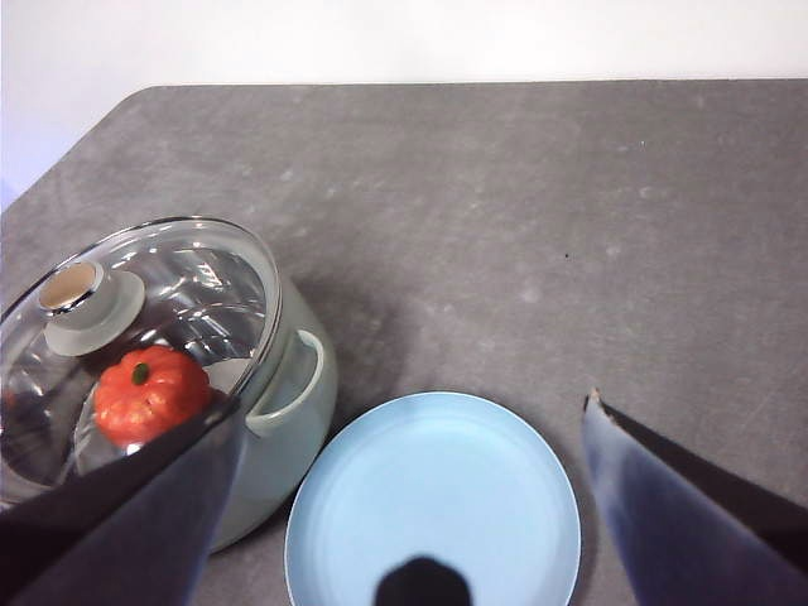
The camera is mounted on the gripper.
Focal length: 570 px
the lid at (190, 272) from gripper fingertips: 38.6 centimeters
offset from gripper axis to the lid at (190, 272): left 18.3 centimeters, down 7.5 centimeters
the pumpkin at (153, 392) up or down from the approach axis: down
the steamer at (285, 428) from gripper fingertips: 26.2 centimeters
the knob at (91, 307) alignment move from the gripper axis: left 19.8 centimeters, down 5.9 centimeters
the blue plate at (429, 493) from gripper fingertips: 30.5 centimeters
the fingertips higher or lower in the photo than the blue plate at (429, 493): higher
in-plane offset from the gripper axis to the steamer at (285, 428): left 8.4 centimeters, down 14.1 centimeters
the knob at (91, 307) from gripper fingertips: 29.7 centimeters
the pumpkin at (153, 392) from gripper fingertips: 32.6 centimeters
